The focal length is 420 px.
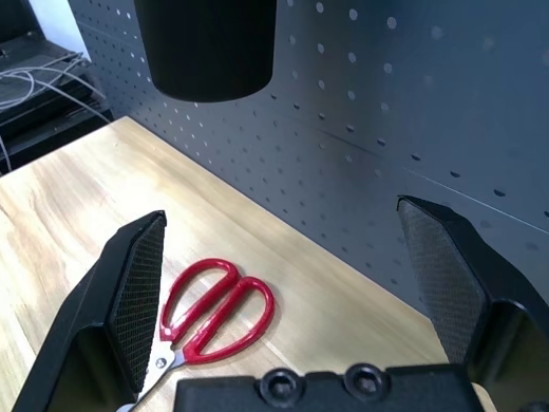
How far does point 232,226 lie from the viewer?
1.262ft

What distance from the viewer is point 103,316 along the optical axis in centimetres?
8.1

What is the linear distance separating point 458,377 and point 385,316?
262 millimetres

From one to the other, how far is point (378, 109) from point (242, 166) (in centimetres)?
17.5

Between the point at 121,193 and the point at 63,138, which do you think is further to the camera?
the point at 63,138

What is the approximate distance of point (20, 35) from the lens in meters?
1.037

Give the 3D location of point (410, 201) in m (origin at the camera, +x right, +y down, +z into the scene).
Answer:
(0.040, -0.001, 0.125)

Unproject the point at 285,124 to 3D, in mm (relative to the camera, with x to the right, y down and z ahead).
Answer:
(8, -59, 299)

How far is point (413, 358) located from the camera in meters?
0.289

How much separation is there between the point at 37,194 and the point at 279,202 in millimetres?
267

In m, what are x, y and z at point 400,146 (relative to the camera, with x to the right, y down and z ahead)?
(0.071, -0.034, 0.235)

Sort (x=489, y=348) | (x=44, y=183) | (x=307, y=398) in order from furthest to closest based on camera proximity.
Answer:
(x=44, y=183)
(x=489, y=348)
(x=307, y=398)

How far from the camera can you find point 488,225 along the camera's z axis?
0.223 metres

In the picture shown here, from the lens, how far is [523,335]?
0.262 ft

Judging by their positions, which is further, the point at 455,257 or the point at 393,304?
the point at 393,304

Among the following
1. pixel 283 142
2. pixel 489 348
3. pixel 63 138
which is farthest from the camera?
pixel 63 138

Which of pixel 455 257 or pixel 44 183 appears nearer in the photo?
pixel 455 257

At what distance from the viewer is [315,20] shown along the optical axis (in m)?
0.227

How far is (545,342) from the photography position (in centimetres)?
7.3

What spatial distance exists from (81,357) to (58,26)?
108.2 cm

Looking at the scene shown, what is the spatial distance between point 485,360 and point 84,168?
462mm

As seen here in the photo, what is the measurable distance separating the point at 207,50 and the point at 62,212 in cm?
32.2

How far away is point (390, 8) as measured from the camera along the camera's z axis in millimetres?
191
